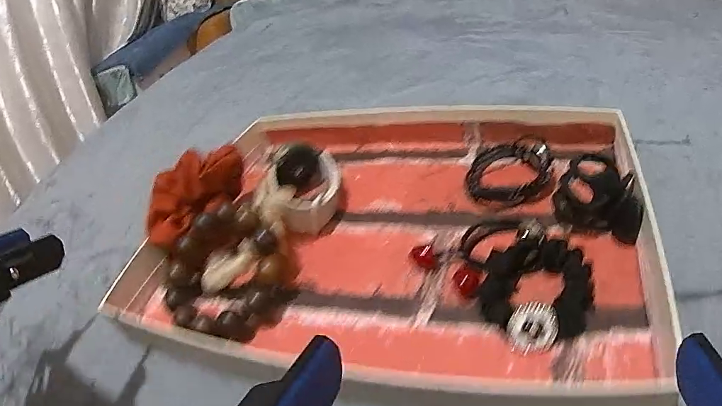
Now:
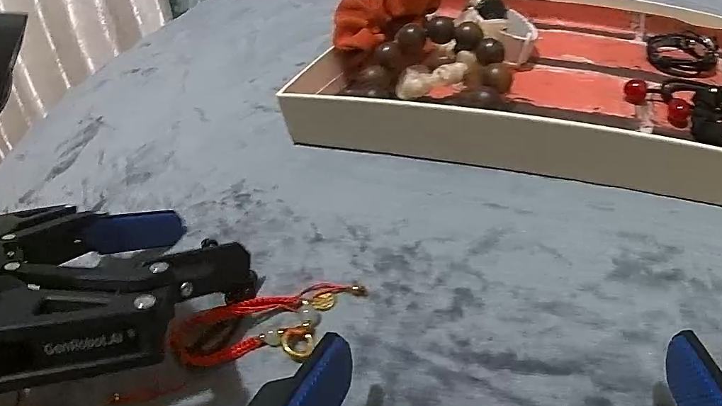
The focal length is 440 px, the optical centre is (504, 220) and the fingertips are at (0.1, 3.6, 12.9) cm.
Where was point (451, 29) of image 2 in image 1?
[232, 218]
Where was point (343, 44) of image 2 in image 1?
[152, 237]
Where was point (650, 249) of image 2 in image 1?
out of view
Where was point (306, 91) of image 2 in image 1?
[120, 302]
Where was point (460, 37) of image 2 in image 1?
[242, 225]
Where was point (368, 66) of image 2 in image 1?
[174, 261]
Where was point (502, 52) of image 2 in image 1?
[275, 240]
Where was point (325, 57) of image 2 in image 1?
[145, 248]
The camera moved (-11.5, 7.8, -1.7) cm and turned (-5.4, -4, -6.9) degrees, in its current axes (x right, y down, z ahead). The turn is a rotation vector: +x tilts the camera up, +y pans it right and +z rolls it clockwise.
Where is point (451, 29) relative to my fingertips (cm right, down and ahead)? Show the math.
Same point in image 1: (232, 218)
Lens distortion: too large to triangulate
Depth by eye: about 26.2 cm
Right of the camera: about -3.4 cm
Down from the camera: about -12.3 cm
Offset = (right, down, depth) - fingertips = (-3.4, -12.3, 26.2) - (0.1, 3.6, 12.9) = (-3.5, -15.9, 13.3) cm
Between the fingers? no
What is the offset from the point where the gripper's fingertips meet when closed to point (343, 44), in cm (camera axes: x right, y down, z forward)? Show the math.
Same point in image 1: (152, 237)
Lens distortion: too large to triangulate
Depth by eye: about 26.0 cm
Right of the camera: about -10.7 cm
Down from the camera: about -11.7 cm
Offset = (right, down, depth) - fingertips = (-10.7, -11.7, 26.0) - (0.1, 3.6, 12.9) = (-10.8, -15.3, 13.1) cm
Between the fingers? no
